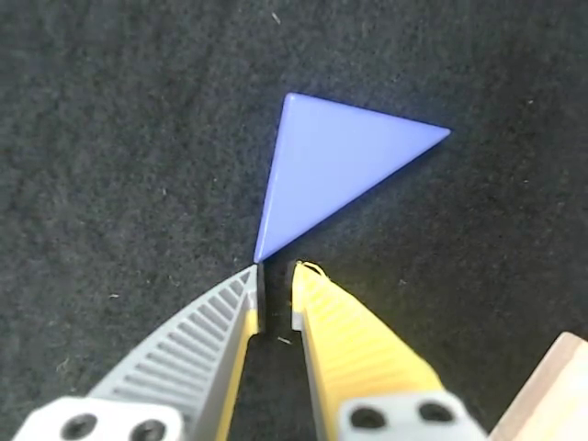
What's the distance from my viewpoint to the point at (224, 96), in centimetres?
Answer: 12.0 cm
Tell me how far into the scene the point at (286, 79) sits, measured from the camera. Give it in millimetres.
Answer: 121 mm
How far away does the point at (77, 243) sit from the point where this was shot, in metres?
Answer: 0.121 m
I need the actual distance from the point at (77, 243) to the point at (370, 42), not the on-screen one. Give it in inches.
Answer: 4.1 in
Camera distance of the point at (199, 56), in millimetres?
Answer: 118 mm
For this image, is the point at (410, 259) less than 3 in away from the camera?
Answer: no
